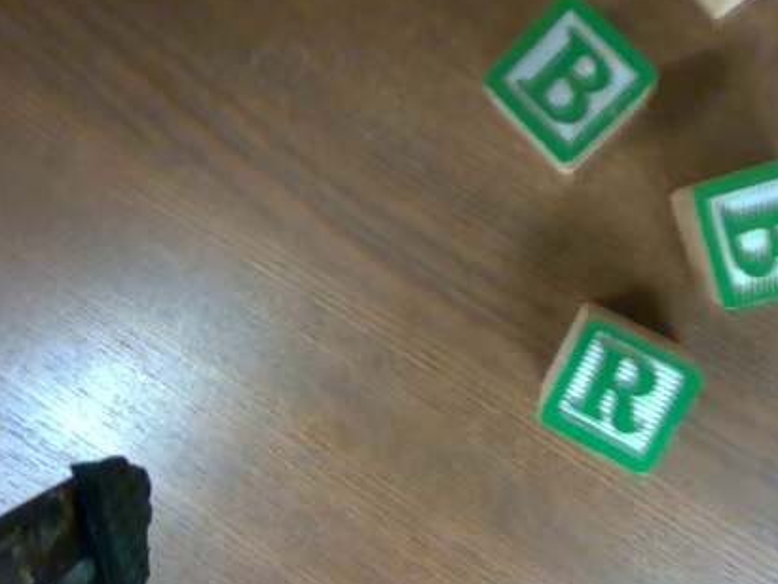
Facing the same way as the lens, would the green-faced block at pixel x=761, y=219 be off to your right or left?
Answer:
right
Pushing the green-faced block at pixel x=761, y=219 in a straight line until it touches the green-faced cube at pixel x=572, y=82: which way does the green-faced block at pixel x=761, y=219 travel in the camera's view, left or right?
Answer:
left
